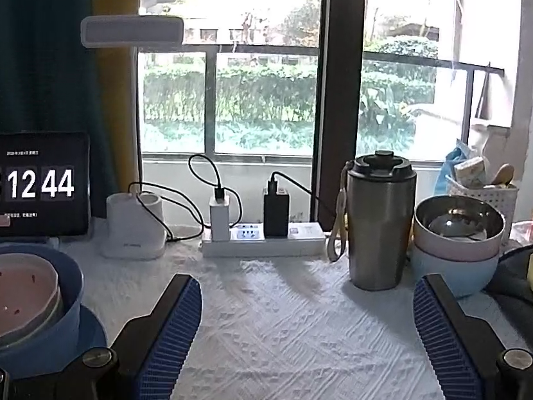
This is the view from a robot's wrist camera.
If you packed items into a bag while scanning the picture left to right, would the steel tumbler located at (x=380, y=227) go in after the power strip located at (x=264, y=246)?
yes
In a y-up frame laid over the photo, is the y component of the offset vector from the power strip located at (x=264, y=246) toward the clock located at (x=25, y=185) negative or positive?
positive
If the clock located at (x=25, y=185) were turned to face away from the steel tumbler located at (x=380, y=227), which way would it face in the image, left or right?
left
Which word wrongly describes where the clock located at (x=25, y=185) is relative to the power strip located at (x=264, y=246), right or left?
right
